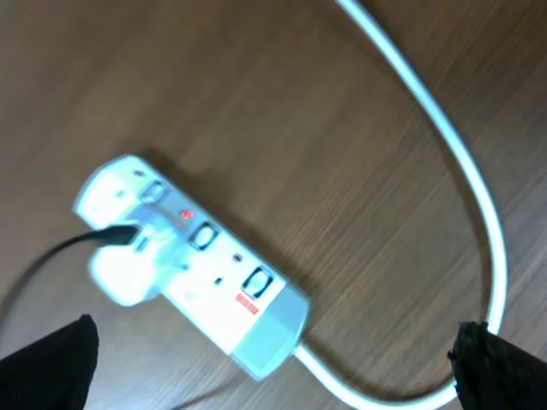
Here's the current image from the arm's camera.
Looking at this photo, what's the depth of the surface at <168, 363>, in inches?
Depth: 12 in.
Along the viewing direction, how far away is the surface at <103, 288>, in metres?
It's roughly 0.33 m from the lens.
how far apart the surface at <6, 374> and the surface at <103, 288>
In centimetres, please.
About 28 cm, straight-line.
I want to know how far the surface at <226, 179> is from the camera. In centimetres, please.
Depth: 31 cm.
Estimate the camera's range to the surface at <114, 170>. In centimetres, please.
About 31 cm.
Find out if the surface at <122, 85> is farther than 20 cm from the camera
yep
